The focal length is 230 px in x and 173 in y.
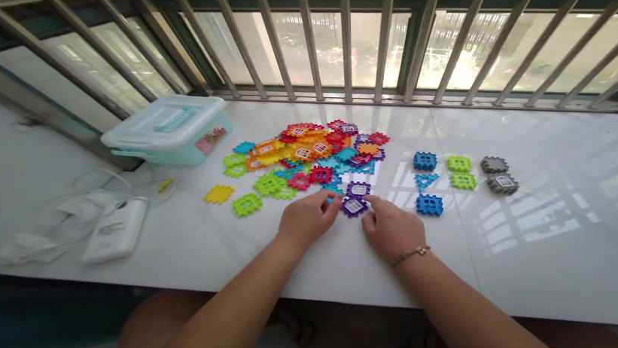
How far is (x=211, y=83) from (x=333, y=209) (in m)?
0.774

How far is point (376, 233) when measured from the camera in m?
0.419

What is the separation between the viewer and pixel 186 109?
62.3cm

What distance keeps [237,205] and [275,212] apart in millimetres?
85

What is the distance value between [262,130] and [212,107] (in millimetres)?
236

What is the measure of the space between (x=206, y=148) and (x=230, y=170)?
0.113m

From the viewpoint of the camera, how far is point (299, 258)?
1.356 feet

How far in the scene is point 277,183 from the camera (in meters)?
0.574

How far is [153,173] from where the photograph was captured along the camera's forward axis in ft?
2.237

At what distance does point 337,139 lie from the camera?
628 millimetres

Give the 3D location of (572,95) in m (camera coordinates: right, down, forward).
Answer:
(0.821, -0.312, 0.549)

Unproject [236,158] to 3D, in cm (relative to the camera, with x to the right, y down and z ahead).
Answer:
(-18.3, -5.8, 65.1)

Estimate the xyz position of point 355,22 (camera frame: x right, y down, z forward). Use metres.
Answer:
(1.000, -4.527, 4.574)

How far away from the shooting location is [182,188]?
0.624m

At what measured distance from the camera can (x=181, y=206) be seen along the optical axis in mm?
591

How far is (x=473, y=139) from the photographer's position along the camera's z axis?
830 mm

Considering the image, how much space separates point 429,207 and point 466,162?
0.197 meters
